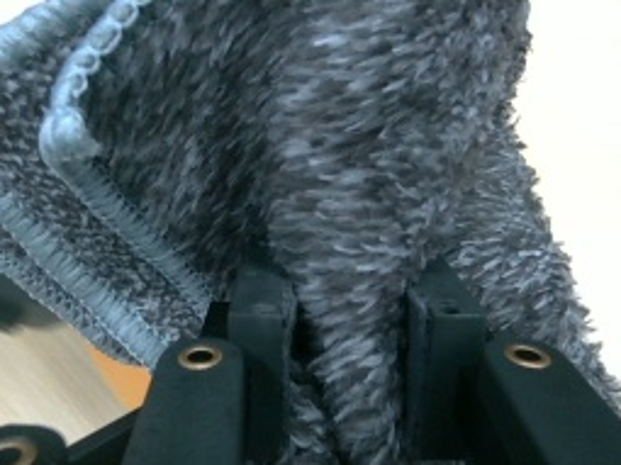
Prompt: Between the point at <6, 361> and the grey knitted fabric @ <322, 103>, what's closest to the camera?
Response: grey knitted fabric @ <322, 103>

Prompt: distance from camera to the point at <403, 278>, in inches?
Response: 3.3

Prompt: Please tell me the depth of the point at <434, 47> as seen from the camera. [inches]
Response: 3.3

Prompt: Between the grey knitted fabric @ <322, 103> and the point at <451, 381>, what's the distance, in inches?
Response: 1.8

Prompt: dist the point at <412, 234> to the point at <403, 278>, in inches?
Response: 0.3

